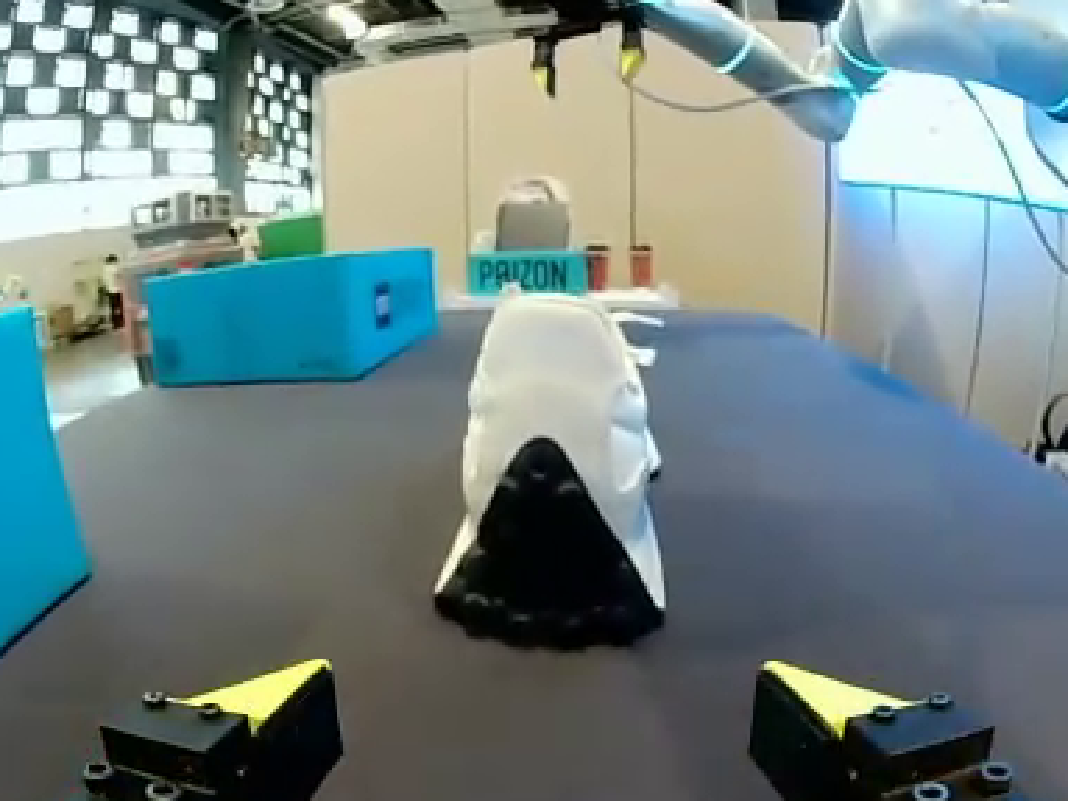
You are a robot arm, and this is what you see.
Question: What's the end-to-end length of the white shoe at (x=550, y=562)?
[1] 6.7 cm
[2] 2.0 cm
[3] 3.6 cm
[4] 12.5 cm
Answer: [4] 12.5 cm

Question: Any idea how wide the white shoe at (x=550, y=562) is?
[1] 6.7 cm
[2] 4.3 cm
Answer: [1] 6.7 cm

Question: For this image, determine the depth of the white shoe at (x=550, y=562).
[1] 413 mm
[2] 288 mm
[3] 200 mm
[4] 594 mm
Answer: [3] 200 mm

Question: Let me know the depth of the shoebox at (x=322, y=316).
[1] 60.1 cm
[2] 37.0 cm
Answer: [1] 60.1 cm

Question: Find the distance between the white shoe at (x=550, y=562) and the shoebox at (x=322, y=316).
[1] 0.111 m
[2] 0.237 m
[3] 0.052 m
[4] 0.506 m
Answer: [4] 0.506 m

